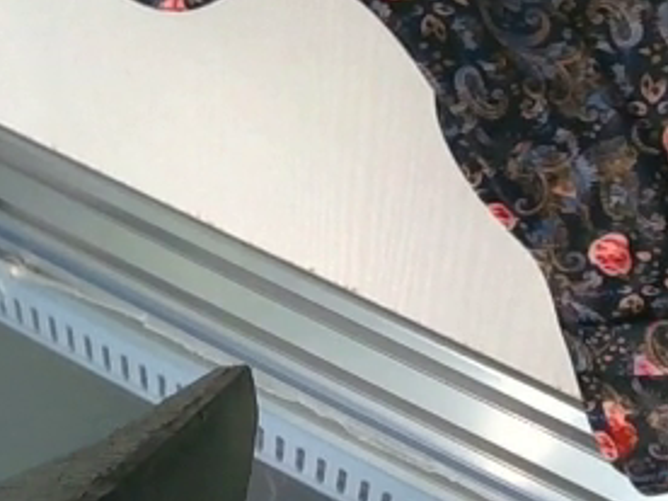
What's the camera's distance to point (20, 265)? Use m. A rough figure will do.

About 0.47 m.

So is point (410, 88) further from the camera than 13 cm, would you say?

yes

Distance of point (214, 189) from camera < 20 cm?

no

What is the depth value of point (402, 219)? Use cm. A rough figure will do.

About 35 cm from the camera.

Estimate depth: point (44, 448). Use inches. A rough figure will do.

Around 22 in.

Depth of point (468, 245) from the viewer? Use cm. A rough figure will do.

Somewhere near 34 cm.

